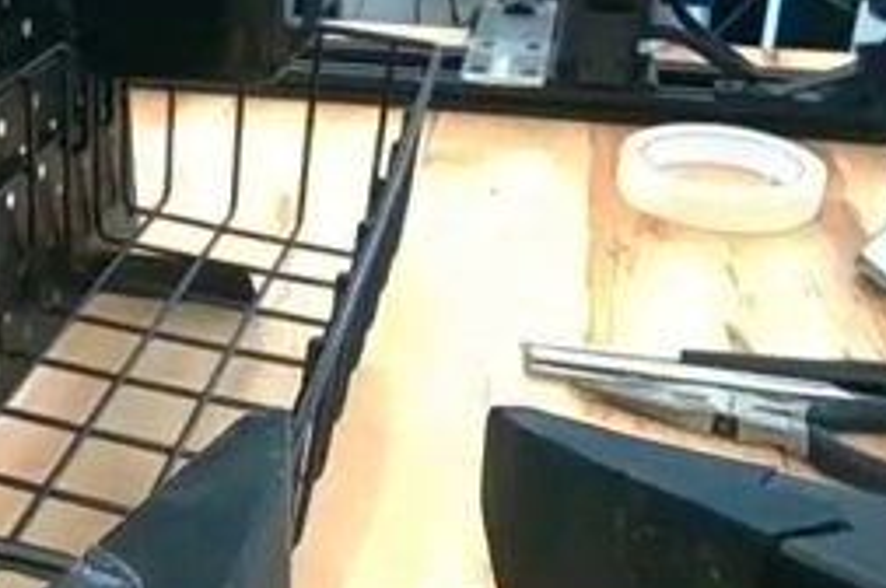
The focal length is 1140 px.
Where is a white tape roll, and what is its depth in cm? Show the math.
Pixel: (737, 180)
Opposite edges: (617, 166), (825, 192)
Size in the image = sqrt((825 - 617)**2 + (192 - 166)**2) = 210 px
Physical size ~ 10.1 cm
Distance = focal length * physical size / size in the image = 1140 * 10.1 / 210 = 54.8 cm
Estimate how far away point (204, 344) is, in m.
0.45
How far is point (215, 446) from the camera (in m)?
0.09
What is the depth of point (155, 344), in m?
0.45
